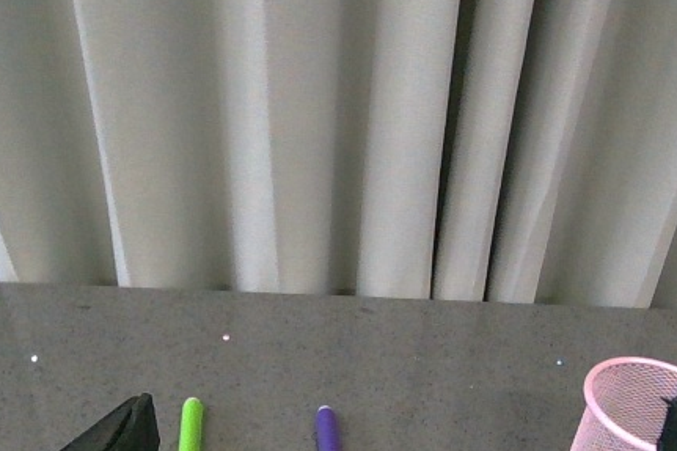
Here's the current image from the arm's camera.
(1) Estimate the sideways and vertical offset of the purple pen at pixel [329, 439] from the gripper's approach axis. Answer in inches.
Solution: 0.8 inches left; 10.2 inches down.
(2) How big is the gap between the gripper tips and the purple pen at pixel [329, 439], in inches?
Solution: Approximately 14.8 inches.
